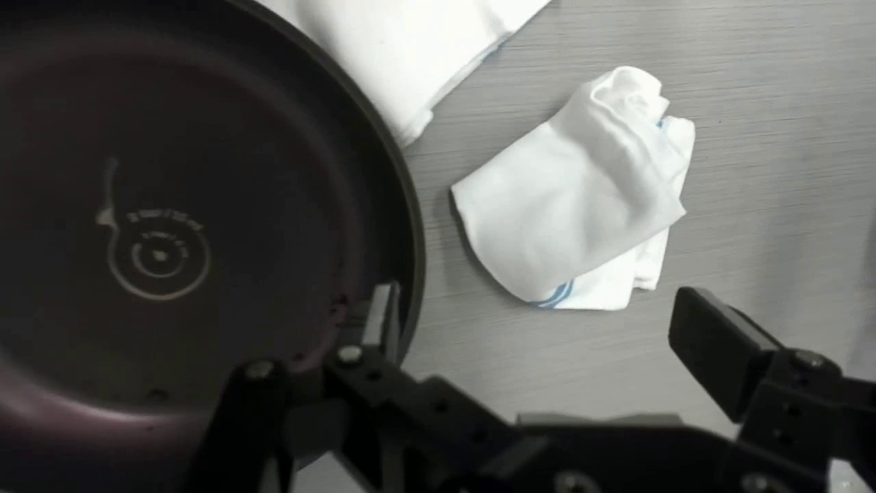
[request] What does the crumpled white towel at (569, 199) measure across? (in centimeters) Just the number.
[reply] 18.8
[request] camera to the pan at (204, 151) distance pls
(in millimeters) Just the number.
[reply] 297
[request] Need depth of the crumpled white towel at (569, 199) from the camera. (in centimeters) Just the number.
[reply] 36.3
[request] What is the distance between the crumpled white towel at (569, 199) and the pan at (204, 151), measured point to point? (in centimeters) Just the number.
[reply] 24.2
